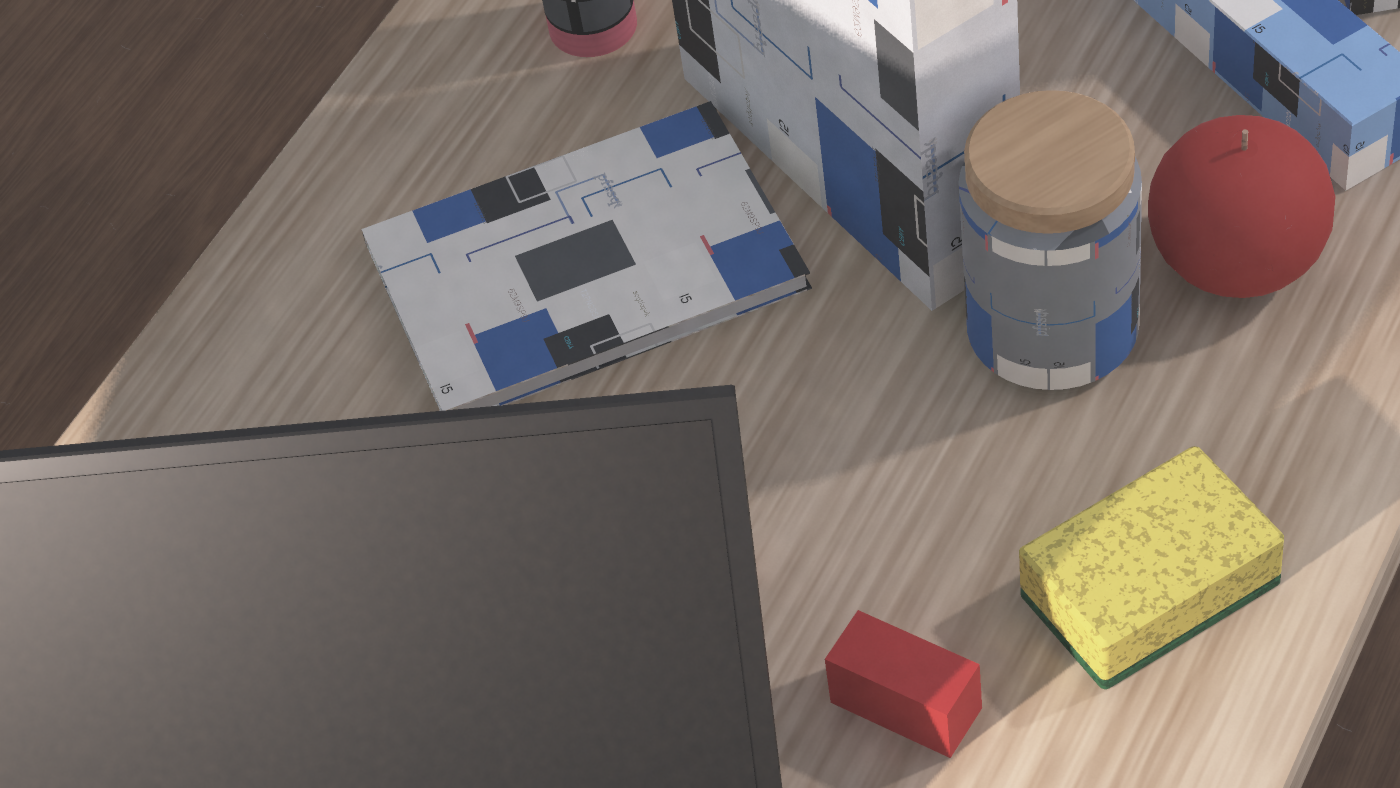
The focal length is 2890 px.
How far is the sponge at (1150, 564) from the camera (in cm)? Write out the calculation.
Physical size ≈ 9.4 cm
Edge pixels: (1048, 627), (1252, 503)
Size in the image = sqrt((1252 - 1048)^2 + (627 - 503)^2) = 239 px
Distance = focal length * physical size / size in the image = 2890 * 9.4 / 239 = 113.7 cm
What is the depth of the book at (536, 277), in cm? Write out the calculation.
Physical size ≈ 17.3 cm
Edge pixels: (403, 328), (763, 192)
Size in the image = sqrt((763 - 403)^2 + (328 - 192)^2) = 385 px
Distance = focal length * physical size / size in the image = 2890 * 17.3 / 385 = 129.9 cm
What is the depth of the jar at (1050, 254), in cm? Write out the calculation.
Physical size ≈ 12.9 cm
Edge pixels: (1050, 90), (1050, 389)
Size in the image = 389 - 90 = 299 px
Distance = focal length * physical size / size in the image = 2890 * 12.9 / 299 = 124.7 cm
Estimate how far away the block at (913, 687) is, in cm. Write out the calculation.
Physical size ≈ 6.2 cm
Edge pixels: (831, 649), (976, 716)
Size in the image = sqrt((976 - 831)^2 + (716 - 649)^2) = 160 px
Distance = focal length * physical size / size in the image = 2890 * 6.2 / 160 = 112.0 cm
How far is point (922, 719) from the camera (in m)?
1.112
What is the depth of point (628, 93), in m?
1.366
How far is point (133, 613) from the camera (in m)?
1.029
